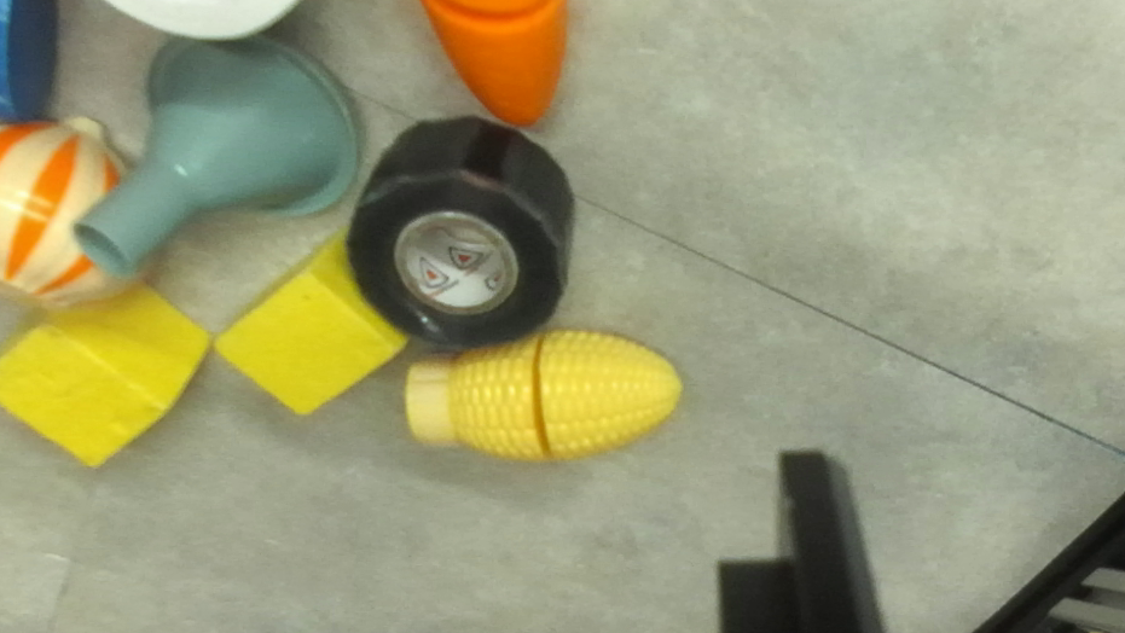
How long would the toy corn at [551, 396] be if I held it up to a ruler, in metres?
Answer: About 0.081 metres
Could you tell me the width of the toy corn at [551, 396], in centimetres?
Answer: About 3.7 centimetres
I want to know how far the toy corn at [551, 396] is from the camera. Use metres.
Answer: About 0.367 metres
